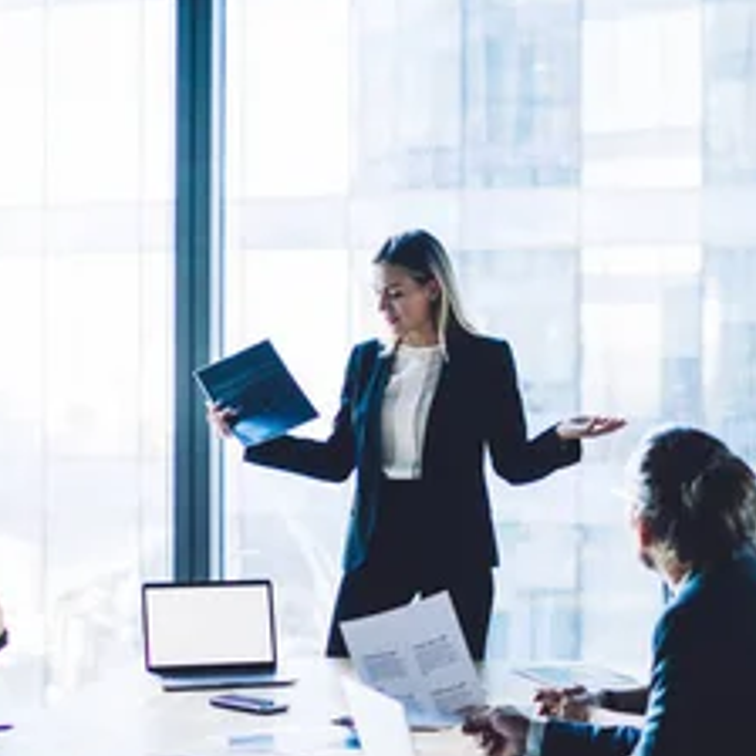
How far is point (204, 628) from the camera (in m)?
3.12
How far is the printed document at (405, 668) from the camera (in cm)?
270.9
